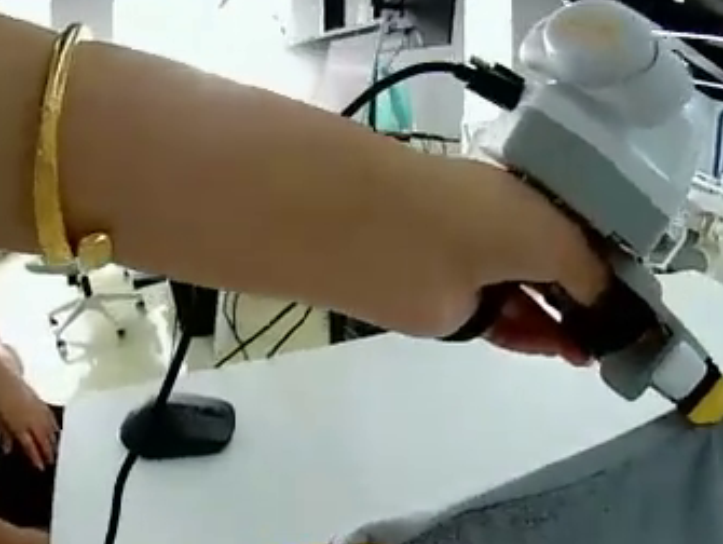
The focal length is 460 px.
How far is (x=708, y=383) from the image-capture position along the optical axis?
154mm

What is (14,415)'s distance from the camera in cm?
49.0

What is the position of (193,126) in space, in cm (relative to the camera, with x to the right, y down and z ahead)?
(-3.9, -3.6, 10.1)

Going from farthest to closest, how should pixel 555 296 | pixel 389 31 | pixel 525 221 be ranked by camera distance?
pixel 389 31, pixel 555 296, pixel 525 221

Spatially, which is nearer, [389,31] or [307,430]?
[307,430]

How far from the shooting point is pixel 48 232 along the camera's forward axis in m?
0.09

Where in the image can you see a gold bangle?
[48, 184]

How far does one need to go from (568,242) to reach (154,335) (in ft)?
7.29

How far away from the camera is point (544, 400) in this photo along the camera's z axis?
0.41 m

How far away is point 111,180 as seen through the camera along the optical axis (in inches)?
3.81

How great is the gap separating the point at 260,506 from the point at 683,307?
0.76 metres

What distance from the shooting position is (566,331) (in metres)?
0.18

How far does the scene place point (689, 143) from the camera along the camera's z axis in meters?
0.12

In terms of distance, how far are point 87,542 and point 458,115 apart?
15.417 feet

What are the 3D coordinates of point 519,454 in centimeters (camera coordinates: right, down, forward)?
(13.3, 14.5, 33.8)

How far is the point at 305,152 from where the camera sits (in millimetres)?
112

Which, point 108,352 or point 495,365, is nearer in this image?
point 495,365

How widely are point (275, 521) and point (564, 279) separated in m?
0.24
